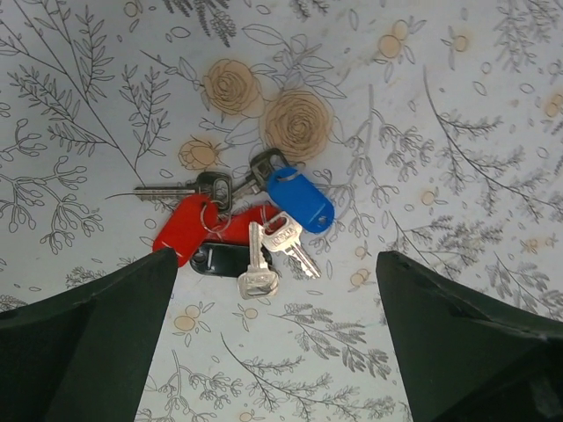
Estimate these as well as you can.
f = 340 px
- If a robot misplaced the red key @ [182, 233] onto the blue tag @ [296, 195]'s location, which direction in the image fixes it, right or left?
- left
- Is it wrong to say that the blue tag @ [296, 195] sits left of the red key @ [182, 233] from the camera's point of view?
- yes
